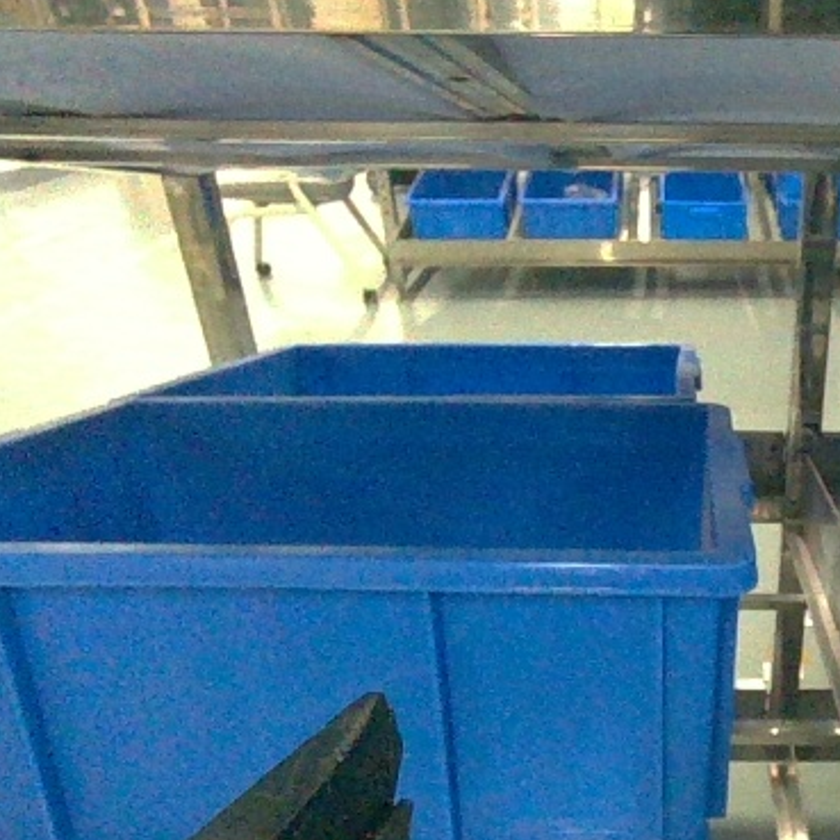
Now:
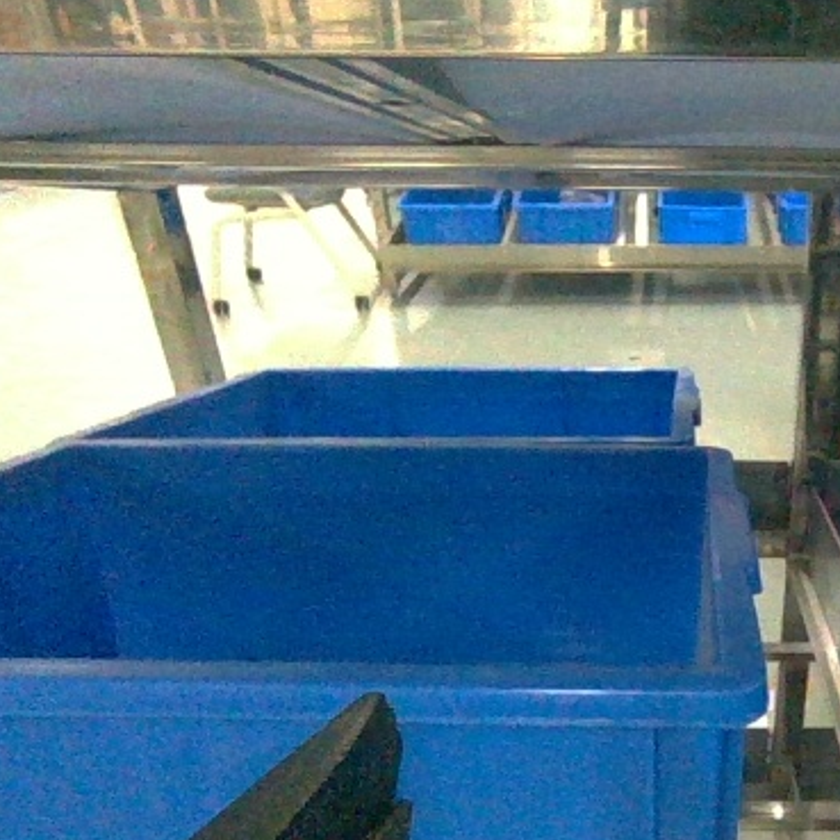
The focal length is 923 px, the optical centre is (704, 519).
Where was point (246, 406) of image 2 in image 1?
[277, 376]
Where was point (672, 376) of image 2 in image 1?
[675, 350]
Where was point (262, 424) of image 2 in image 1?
[291, 394]
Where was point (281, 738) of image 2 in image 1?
[348, 609]
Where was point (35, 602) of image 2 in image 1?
[101, 537]
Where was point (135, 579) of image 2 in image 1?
[186, 522]
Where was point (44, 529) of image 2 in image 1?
[108, 472]
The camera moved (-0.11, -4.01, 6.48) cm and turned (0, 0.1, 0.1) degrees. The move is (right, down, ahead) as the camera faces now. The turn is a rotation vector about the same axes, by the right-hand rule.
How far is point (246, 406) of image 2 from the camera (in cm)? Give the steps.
In image 1: (277, 376)
Lens distortion: small
Without the rotation = (277, 376) rotated by (0, -0.1, -0.1) degrees = (275, 377)
Disparity in x = 275 − 246 = 29 px
Pixels from centre = 275 − 704 = -429 px
Depth = (focal length × move right − pixels from centre × move ahead) / disparity = (923 × (-0.11) − (-429) × 6.48) / 29 = (-101.53 − (-2779.92)) / 29 = 2678.39 / 29 = 92.4 cm
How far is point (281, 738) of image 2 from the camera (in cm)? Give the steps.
In image 1: (348, 609)
Lens distortion: small
Without the rotation = (348, 609) rotated by (0, -0.1, -0.1) degrees = (346, 610)
Disparity in y = 610 − 738 = -128 px
Pixels from centre = 610 − 519 = 91 px
Depth = (focal length × move down − pixels from centre × move ahead) / disparity = (923 × (-4.01) − 91 × 6.48) / (-128) = (-3701.23 − 589.68) / (-128) = -4290.91 / (-128) = 33.5 cm
